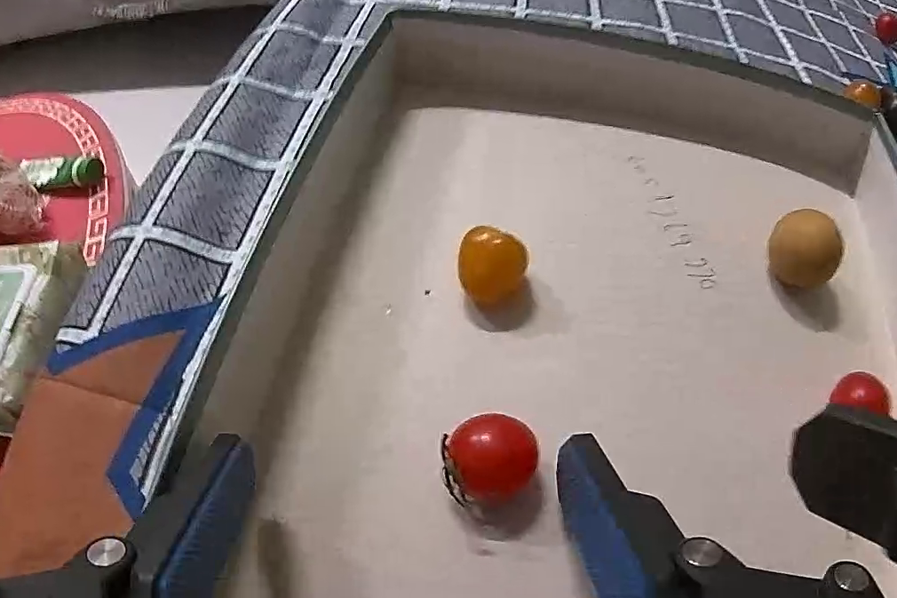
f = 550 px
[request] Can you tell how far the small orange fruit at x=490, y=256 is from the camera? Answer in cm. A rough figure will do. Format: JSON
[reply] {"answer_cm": 14}
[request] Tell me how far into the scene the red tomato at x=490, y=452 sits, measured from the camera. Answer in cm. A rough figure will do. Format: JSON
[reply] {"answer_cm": 11}
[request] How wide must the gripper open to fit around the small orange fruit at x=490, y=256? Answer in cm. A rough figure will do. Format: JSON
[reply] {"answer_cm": 2}
